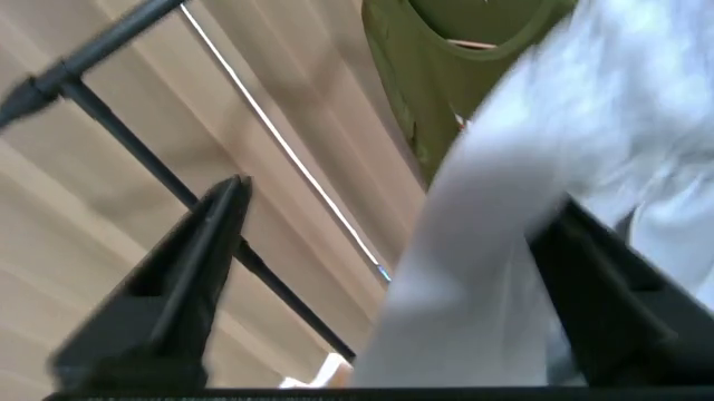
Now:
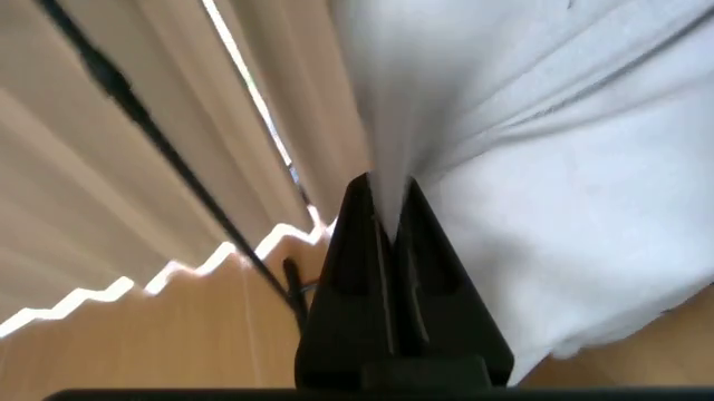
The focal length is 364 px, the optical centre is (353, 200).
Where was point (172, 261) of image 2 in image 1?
[288, 377]
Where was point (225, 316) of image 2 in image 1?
out of view
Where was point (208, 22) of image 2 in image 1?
[294, 173]
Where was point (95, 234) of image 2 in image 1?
[223, 361]
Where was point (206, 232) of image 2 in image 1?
[319, 348]
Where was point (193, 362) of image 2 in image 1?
out of view
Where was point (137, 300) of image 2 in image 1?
out of view
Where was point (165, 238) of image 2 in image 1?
[280, 356]
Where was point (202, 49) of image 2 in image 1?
[292, 193]
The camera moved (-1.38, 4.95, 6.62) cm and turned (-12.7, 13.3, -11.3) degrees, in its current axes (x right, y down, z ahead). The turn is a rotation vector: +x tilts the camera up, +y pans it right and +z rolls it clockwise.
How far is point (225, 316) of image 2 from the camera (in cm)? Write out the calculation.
Match in image 1: out of view, so can't triangulate
Estimated depth: about 108.8 cm
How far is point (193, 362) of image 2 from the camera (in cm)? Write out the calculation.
Match in image 1: out of view, so can't triangulate
Estimated depth: about 103.8 cm
